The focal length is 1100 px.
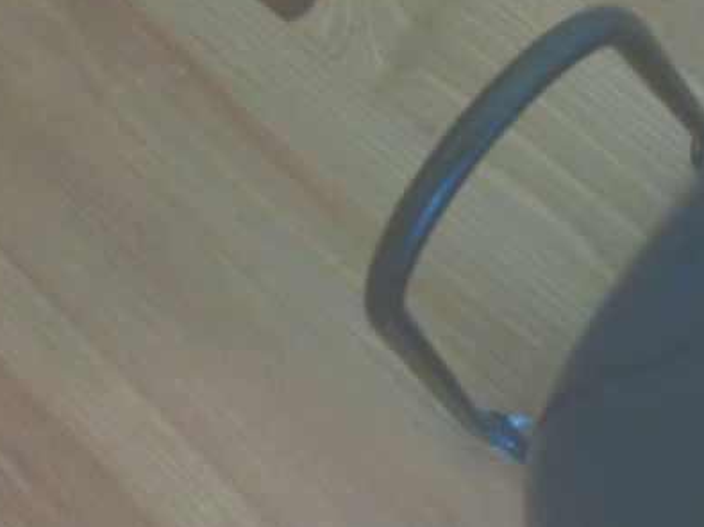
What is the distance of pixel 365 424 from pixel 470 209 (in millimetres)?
55

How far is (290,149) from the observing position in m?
0.267

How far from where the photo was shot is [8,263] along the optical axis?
287mm

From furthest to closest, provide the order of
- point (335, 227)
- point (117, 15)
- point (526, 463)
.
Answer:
point (117, 15)
point (335, 227)
point (526, 463)

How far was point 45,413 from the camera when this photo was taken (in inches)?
10.93

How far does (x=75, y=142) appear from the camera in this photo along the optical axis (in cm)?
28.6

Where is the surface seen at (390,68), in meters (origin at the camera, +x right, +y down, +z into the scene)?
(0.009, -0.047, 0.261)

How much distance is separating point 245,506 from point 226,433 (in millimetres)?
17

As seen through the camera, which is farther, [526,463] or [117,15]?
[117,15]

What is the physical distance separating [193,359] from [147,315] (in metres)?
0.017

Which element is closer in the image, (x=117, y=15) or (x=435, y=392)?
(x=435, y=392)

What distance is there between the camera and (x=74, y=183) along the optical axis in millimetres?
285

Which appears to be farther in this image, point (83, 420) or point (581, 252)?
point (83, 420)

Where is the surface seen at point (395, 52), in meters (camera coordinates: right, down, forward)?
(0.010, -0.051, 0.261)

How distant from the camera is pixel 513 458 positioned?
0.784ft

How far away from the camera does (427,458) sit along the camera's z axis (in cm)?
24.6

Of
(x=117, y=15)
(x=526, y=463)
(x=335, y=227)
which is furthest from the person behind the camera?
(x=117, y=15)

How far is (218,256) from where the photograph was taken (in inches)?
10.59

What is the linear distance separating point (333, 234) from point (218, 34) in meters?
0.061

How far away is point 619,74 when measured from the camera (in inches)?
9.57

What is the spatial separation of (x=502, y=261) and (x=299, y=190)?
0.053 metres

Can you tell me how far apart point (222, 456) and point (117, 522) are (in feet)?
0.100

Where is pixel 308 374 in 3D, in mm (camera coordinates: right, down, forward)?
(-10, 26, 258)
